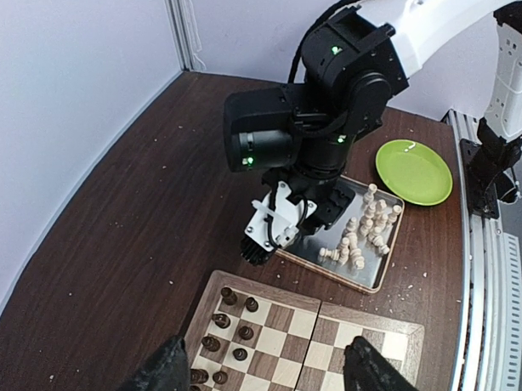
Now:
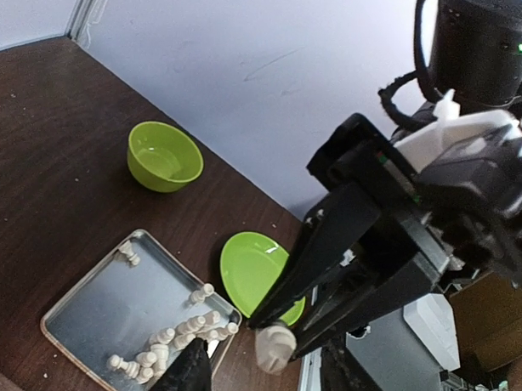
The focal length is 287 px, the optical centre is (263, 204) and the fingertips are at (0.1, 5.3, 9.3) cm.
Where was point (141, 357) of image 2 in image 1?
[339, 245]
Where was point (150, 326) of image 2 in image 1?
[341, 226]
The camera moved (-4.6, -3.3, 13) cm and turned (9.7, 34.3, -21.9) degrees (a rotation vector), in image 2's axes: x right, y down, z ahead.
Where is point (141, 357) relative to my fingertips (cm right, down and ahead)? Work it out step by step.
In image 1: (339, 245)
Lens distortion: too large to triangulate
Estimated depth ≈ 23.0 cm
Right of the camera ≈ -11.6 cm
Down from the camera ≈ 14.6 cm
From the fingertips = (right, down, depth) - fingertips = (-11.6, 14.6, 23.0) - (0.1, 5.3, 9.3) = (-11.7, 9.3, 13.7) cm
Between the fingers? no
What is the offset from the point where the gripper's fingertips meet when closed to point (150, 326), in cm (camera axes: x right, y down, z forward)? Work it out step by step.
In image 1: (341, 226)
Lens distortion: too large to triangulate
Estimated depth ≈ 26.6 cm
Right of the camera ≈ -11.9 cm
Down from the camera ≈ 12.8 cm
From the fingertips = (right, down, depth) - fingertips = (-11.9, 12.8, 26.6) - (0.1, 5.3, 9.3) = (-12.0, 7.5, 17.3) cm
Between the fingers? no
